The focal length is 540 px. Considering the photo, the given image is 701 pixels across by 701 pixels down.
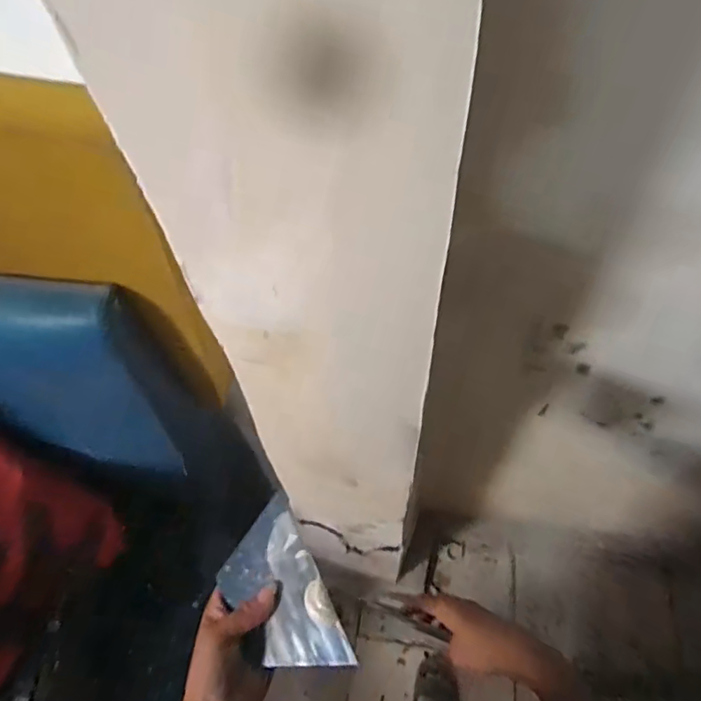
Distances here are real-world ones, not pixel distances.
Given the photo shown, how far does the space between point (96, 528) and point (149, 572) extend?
113mm

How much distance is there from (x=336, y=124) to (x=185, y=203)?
0.122 metres

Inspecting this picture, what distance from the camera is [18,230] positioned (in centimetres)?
63.1

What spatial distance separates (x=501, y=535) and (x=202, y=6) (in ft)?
4.741

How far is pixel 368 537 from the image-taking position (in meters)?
1.062

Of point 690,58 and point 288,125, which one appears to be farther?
point 690,58

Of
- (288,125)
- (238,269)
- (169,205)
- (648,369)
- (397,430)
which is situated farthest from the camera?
(648,369)

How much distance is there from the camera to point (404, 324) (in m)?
0.417

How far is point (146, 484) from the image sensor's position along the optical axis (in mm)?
863

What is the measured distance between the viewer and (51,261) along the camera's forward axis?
0.690 meters

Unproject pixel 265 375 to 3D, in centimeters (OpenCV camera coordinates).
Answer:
(-8.5, 2.5, 54.3)

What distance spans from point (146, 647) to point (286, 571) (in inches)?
21.82

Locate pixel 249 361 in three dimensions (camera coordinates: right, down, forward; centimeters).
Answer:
(-9.6, 1.0, 51.7)

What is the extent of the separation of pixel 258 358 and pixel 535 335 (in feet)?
1.280

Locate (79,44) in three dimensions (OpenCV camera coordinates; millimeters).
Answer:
(-130, -147, 260)

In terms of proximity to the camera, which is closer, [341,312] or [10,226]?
[341,312]

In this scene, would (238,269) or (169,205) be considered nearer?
(169,205)

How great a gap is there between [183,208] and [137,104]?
0.243 ft

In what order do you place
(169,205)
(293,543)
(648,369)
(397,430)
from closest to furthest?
(169,205), (293,543), (397,430), (648,369)

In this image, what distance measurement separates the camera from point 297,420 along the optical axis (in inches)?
24.79

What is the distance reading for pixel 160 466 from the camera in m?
0.863

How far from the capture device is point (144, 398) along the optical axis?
0.820 metres

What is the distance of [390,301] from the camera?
40.1 centimetres
